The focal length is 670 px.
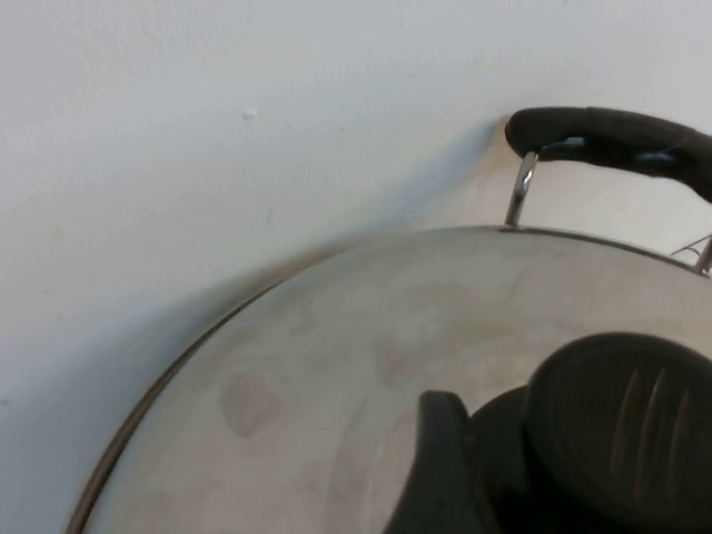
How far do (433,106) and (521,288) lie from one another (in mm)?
75

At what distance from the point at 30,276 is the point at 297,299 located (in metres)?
0.087

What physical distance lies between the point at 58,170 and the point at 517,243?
17.1 centimetres

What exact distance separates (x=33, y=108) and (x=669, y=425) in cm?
16.5

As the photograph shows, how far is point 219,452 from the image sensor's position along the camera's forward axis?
0.662ft

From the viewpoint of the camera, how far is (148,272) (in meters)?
0.222

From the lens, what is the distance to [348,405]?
210mm

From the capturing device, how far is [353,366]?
22.1 centimetres

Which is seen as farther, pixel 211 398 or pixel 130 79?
pixel 211 398

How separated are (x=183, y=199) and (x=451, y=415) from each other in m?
0.134

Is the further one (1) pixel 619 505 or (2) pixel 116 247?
(2) pixel 116 247

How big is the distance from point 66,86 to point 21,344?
93mm

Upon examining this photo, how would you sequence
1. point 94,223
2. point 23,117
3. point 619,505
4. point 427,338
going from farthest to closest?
1. point 427,338
2. point 94,223
3. point 23,117
4. point 619,505

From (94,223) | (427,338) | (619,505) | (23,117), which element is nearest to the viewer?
(619,505)

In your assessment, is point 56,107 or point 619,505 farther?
point 56,107

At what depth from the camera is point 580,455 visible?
0.457 ft

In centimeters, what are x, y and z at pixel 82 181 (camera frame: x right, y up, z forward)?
(-7.5, 2.6, 18.9)

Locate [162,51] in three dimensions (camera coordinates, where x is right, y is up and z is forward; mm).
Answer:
(-48, 57, 173)

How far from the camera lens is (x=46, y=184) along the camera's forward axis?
7.25 inches

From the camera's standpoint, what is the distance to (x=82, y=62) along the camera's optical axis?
0.544 ft

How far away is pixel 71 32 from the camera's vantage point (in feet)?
0.524

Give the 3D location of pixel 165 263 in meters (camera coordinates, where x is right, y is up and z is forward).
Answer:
(-0.062, 0.004, 0.222)

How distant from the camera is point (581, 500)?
0.133m
